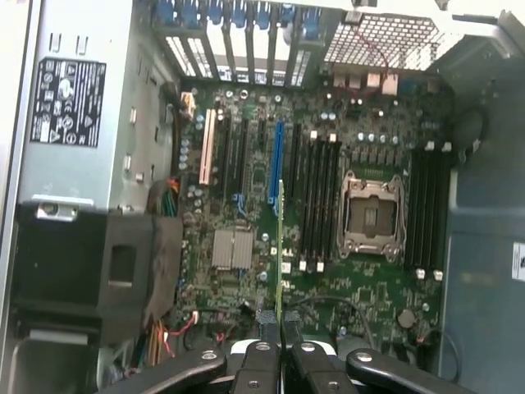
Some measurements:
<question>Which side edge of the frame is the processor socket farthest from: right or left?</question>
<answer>left</answer>
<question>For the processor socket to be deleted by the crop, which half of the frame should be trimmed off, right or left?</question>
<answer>right</answer>
